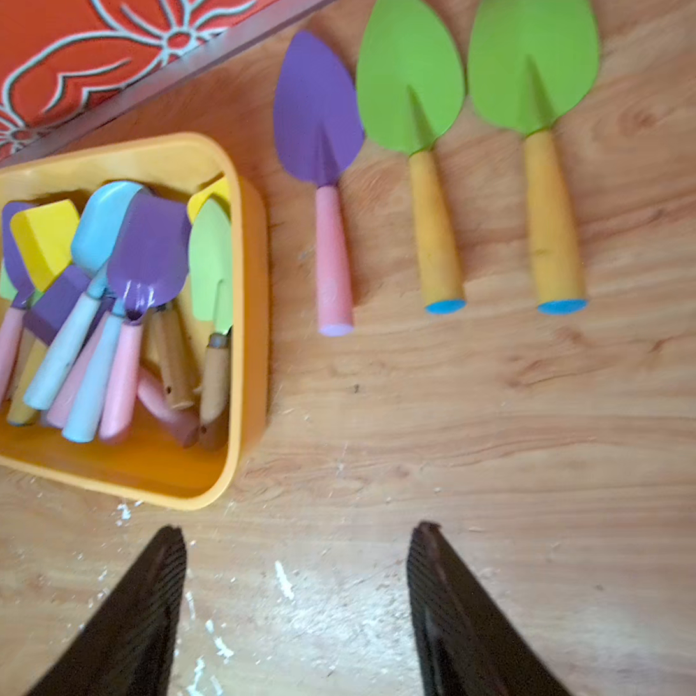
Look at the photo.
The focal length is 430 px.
(1) State whether the shovel handle at x=551, y=213 appears to the left or right of the gripper in the photo.
Solution: right
(2) Taking the purple shovel at x=317, y=123 as the fixed target, in which direction, right or left, must the shovel handle at x=551, y=213 travel within the frame?
Solution: left
(3) Which way in the image should the gripper move, vertically, to close in on the purple shovel at x=317, y=123? Reply with up or down.
Solution: up
